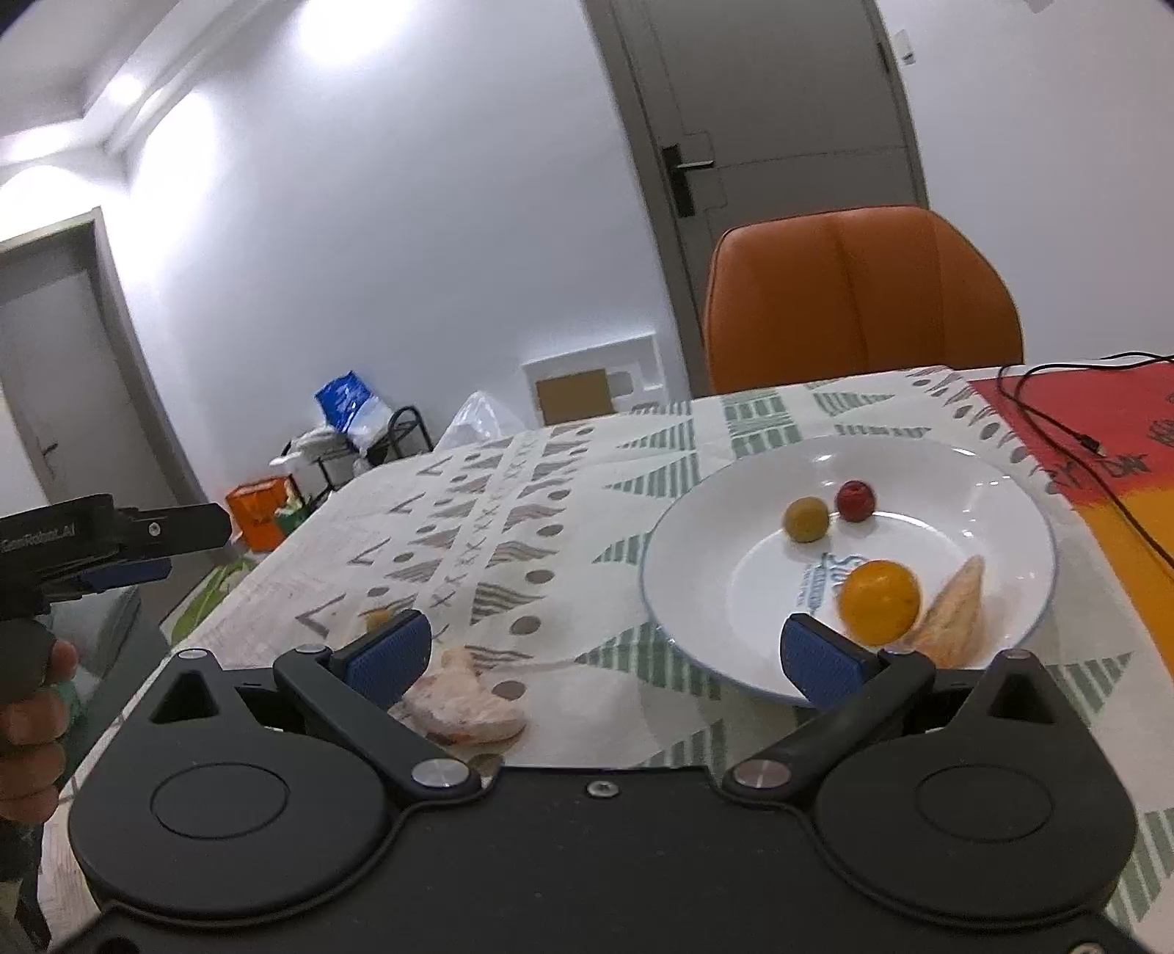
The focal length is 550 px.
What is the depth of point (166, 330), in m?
2.052
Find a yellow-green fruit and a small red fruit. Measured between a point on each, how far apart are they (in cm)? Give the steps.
Yellow-green fruit: at (806, 519), depth ≈ 29.4 cm
Small red fruit: at (855, 501), depth ≈ 29.4 cm
Gap across the image ≈ 3.4 cm
Depth gap = 29.4 - 29.4 = 0.0 cm
Total distance = sqrt(gap across the image^2 + depth gap^2) = sqrt(3.4^2 + 0.0^2) = 3.4 cm
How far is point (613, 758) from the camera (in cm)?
21.6
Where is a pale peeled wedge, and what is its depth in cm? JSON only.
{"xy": [954, 617], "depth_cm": 18.5}
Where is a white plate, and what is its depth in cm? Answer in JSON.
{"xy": [1021, 507], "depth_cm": 22.1}
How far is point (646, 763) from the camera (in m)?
0.209
